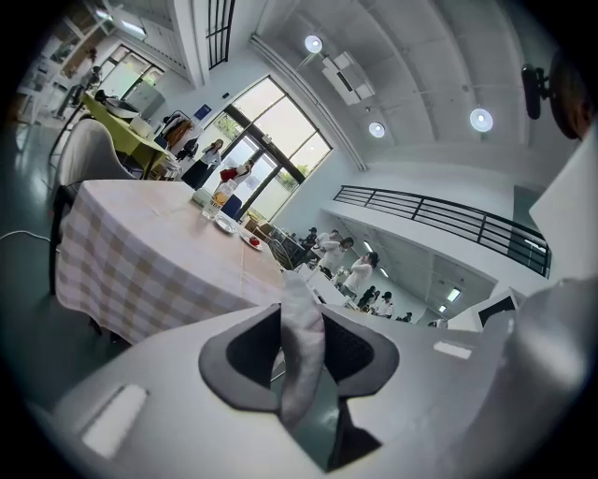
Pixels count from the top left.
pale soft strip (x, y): x=300, y=346
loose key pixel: not in the image
